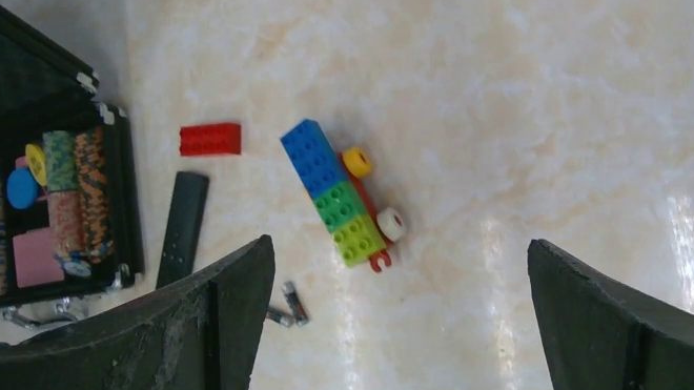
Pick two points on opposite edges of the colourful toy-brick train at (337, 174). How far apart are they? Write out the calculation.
Physical size ~ 14.3 cm
Opposite edges: (308, 120), (387, 266)
Size in the image = sqrt((387 - 308)**2 + (266 - 120)**2) = 166 px
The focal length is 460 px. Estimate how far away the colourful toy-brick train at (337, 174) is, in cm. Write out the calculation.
Distance = focal length * physical size / size in the image = 460 * 14.3 / 166 = 39.6 cm
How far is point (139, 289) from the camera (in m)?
0.508
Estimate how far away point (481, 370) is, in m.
0.376
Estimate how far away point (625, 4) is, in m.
0.350
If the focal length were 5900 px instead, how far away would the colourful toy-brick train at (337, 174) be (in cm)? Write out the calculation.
Distance = focal length * physical size / size in the image = 5900 * 14.3 / 166 = 508.3 cm
